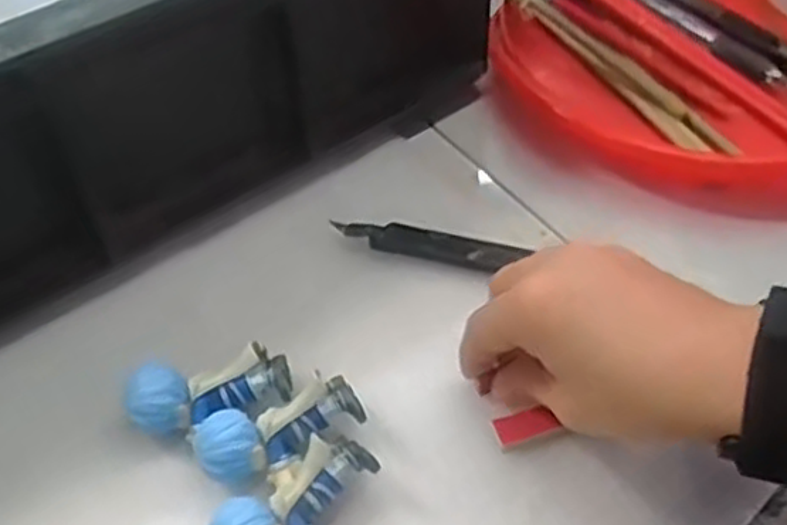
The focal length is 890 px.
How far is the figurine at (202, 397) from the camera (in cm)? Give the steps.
Edge pixels: (124, 409), (291, 375)
Actual span ≈ 6.7 cm
Span in pixels = √((291 - 124)² + (409 - 375)²) = 170 px
Depth = focal length × actual span / span in pixels = 890 × 6.7 / 170 = 35.1 cm
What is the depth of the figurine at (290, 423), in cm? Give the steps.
Edge pixels: (197, 463), (359, 398)
Actual span ≈ 6.8 cm
Span in pixels = √((359 - 197)² + (463 - 398)²) = 175 px
Depth = focal length × actual span / span in pixels = 890 × 6.8 / 175 = 34.6 cm
